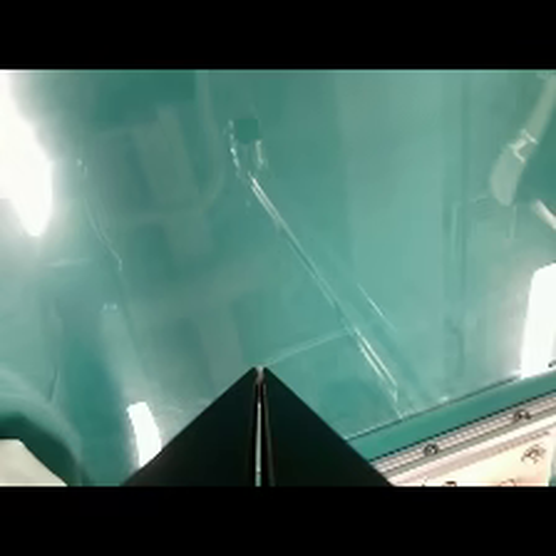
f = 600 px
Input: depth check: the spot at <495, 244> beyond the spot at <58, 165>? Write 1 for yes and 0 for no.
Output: 1
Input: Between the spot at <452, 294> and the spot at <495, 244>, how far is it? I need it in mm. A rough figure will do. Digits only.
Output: 40
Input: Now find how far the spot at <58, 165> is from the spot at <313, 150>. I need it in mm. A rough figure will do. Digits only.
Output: 116
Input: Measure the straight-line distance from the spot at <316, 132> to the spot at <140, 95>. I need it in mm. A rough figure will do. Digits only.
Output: 82
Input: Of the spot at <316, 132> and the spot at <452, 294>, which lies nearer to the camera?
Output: spot at <316, 132>
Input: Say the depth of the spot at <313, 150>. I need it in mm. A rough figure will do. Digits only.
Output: 281
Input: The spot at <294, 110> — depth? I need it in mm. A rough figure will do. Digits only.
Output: 267
